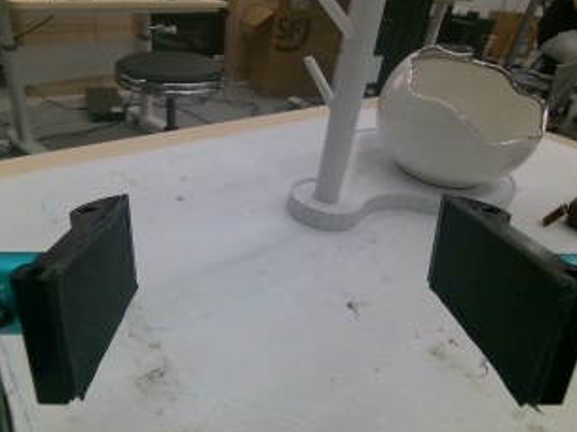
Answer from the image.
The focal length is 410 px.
estimated depth of the upright peg at column 348, row 93: 27.3 cm
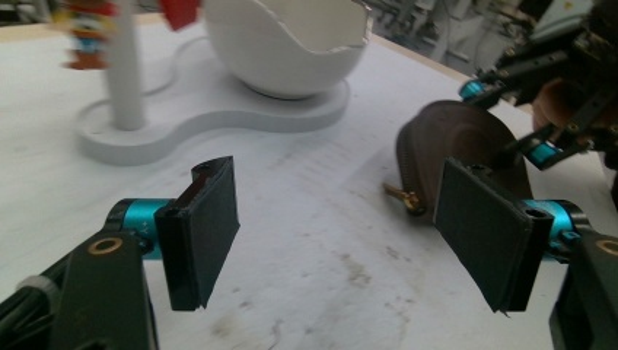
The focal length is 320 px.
estimated depth of the pouch at column 467, row 146: 22.1 cm
